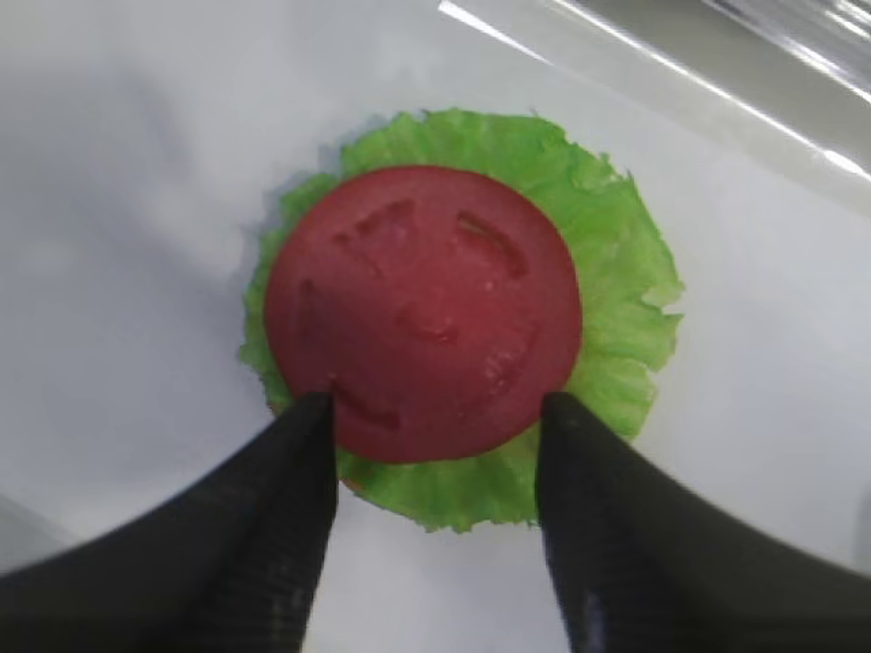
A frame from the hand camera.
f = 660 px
If you counted objects on each side of the photo's vertical midline, which side's count, right or left, would leave out the frilly bright green lettuce leaf? left
Should the operator aim the camera further left or right to frame the frilly bright green lettuce leaf in the middle? right
